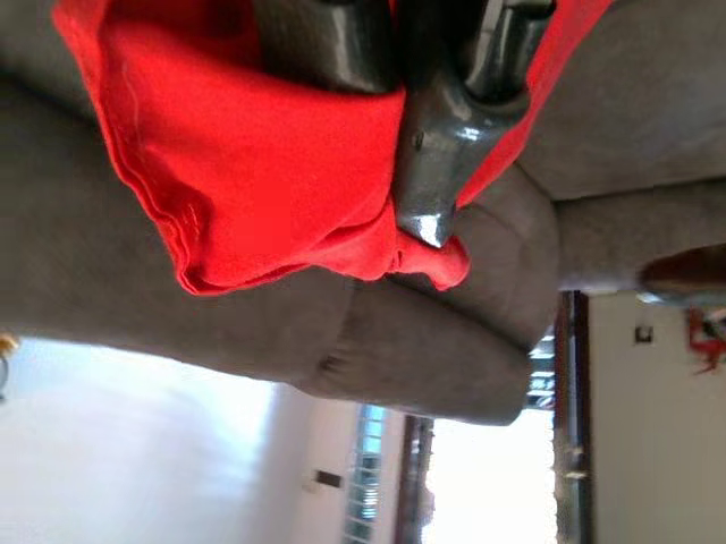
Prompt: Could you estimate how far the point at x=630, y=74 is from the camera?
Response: The estimated depth of the point at x=630, y=74 from the camera is 63.1 cm.

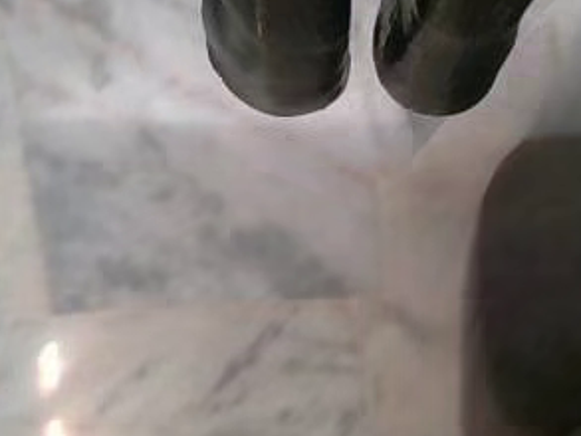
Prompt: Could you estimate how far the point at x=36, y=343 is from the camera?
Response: The estimated depth of the point at x=36, y=343 from the camera is 78.9 cm.

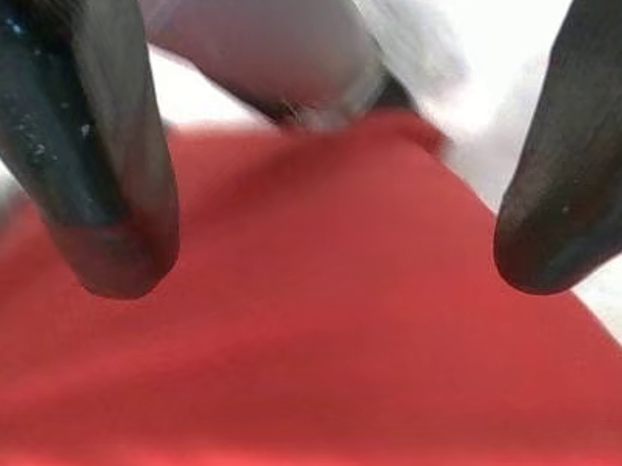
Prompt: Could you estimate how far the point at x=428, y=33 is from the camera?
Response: The estimated depth of the point at x=428, y=33 from the camera is 65.9 cm.

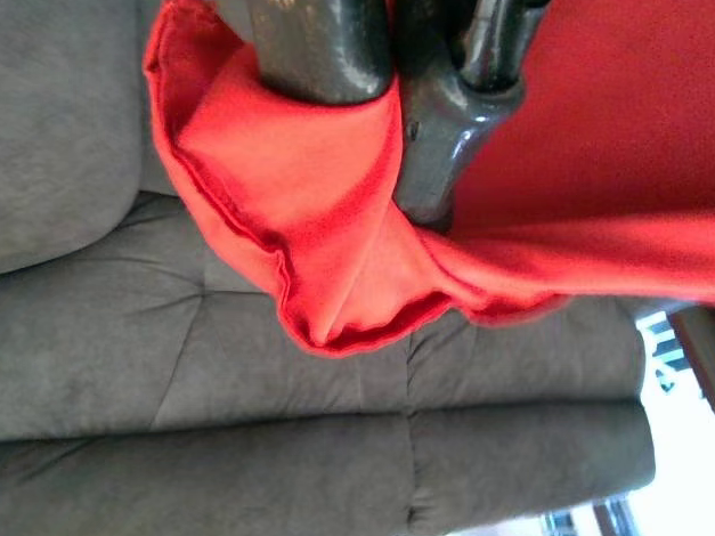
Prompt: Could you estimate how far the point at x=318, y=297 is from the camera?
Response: The estimated depth of the point at x=318, y=297 from the camera is 7.6 cm.

